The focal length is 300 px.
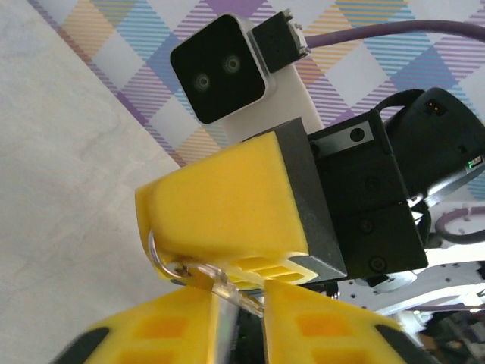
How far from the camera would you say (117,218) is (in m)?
0.413

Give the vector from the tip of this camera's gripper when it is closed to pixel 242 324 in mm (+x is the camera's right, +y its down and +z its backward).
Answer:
(5, 185, -369)

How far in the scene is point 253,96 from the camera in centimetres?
14.2

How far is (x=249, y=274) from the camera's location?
0.277 ft

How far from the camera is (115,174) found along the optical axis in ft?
1.521

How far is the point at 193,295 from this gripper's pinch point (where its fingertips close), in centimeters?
2.0

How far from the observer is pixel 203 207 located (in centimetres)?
6.8

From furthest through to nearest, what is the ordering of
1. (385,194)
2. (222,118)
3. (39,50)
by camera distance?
(39,50)
(222,118)
(385,194)

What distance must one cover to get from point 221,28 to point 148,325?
12.5cm

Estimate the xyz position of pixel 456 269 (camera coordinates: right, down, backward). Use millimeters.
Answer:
(255, 100, -343)

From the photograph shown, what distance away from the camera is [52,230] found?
32.7cm

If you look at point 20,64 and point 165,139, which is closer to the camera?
point 20,64

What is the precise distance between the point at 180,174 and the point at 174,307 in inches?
1.27

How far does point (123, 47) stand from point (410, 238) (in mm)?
681

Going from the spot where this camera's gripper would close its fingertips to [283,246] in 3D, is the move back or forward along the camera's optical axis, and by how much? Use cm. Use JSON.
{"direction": "back", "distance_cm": 2.3}

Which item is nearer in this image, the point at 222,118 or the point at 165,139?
the point at 222,118

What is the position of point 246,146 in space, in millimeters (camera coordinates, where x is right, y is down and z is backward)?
(2, -9, -75)

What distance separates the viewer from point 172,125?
2.214 ft

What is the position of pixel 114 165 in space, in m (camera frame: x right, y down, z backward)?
(-0.199, -0.028, -0.475)

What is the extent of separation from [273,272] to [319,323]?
19mm

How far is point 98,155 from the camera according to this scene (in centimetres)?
45.9

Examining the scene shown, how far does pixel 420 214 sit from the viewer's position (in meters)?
0.195

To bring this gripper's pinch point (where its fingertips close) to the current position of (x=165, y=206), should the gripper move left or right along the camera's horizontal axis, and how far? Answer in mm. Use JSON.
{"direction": "left", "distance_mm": 17}

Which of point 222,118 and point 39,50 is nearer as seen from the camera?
point 222,118

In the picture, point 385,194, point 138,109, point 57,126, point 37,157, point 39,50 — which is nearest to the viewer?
point 385,194

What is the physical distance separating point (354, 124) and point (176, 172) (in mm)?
94

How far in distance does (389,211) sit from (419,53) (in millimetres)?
575
